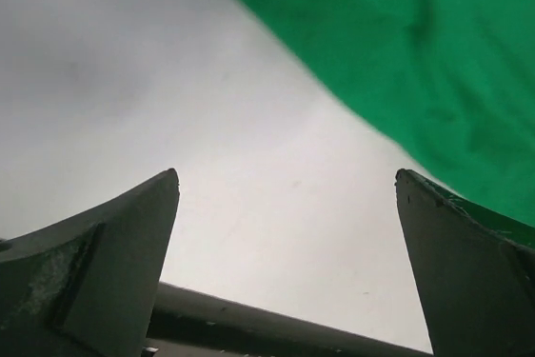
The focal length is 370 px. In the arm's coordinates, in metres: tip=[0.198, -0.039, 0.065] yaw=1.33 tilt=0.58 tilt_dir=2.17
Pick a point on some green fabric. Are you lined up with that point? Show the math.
Green fabric: at (442, 17)
Going straight down, the gripper lands at: (239, 121)
Gap right in the picture ~ 0.129 m
Gap up in the picture ~ 0.045 m
Picture right, in the arm's axes = (cos(yaw), sin(yaw)) = (cos(1.33), sin(1.33)) = (0.238, 0.971)
Picture up, in the arm's axes = (-sin(yaw), cos(yaw)) = (-0.971, 0.238)
Move = gap right * picture right + gap up * picture up = 0.129 * (0.238, 0.971) + 0.045 * (-0.971, 0.238) = (-0.013, 0.136) m
Goal = tip + move = (0.198, -0.039) + (-0.013, 0.136) = (0.185, 0.097) m
Distance to move = sqrt((-0.013)**2 + 0.136**2) = 0.137 m
Lined up (within 0.02 m)? 0.137 >= 0.02, so no
